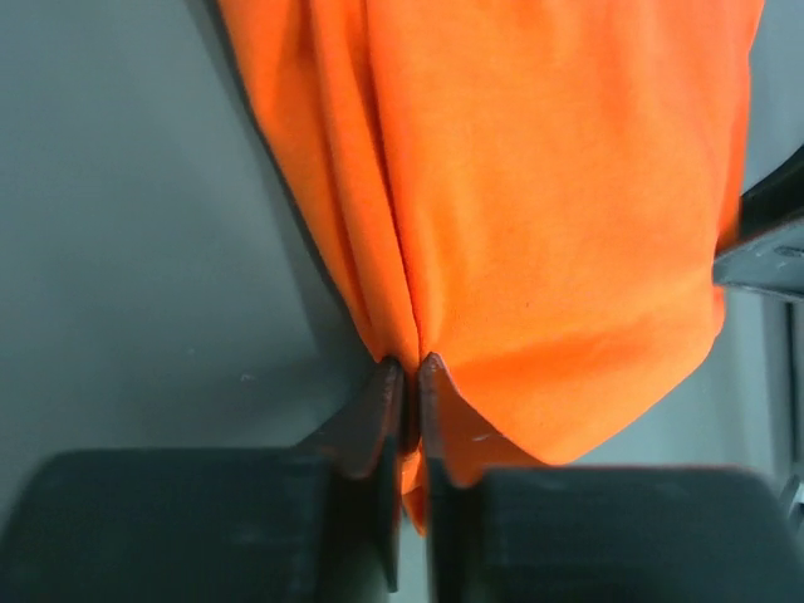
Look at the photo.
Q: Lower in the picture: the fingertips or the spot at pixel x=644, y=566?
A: the spot at pixel x=644, y=566
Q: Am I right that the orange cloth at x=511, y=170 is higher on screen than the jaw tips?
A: yes
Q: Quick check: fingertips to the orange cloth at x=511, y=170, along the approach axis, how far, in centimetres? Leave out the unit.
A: 5.9
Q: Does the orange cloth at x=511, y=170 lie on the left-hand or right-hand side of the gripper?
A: right
